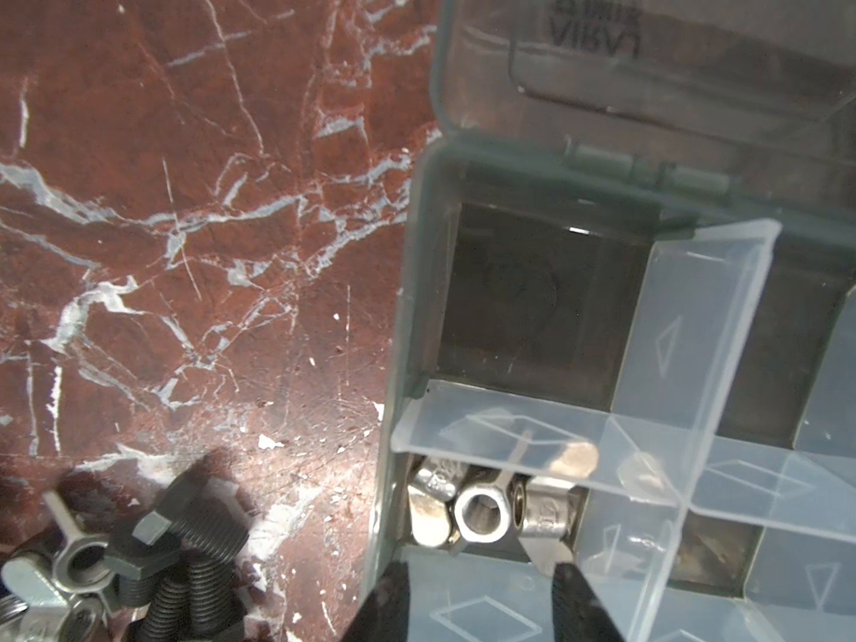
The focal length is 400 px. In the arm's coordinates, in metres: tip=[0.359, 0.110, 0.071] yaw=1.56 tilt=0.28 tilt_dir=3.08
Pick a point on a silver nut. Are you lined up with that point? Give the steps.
Silver nut: at (481, 516)
Spot straight below the gripper: (478, 497)
Offset right in the picture ≈ 0.001 m
Offset up in the picture ≈ -0.008 m
Picture right, in the arm's axes = (cos(yaw), sin(yaw)) = (cos(1.56), sin(1.56)) = (0.011, 1.000)
Picture up, in the arm's axes = (-sin(yaw), cos(yaw)) = (-1.000, 0.011)
Move = offset right × picture right + offset up × picture up = 0.001 × (0.011, 1.000) + (-0.008) × (-1.000, 0.011) = (0.008, 0.001) m
New position = tip + move = (0.359, 0.110) + (0.008, 0.001) = (0.367, 0.111) m
Length of the move = √(0.008² + 0.001²) = 0.008 m
Lined up (within 0.02 m)? 0.008 < 0.02, so yes
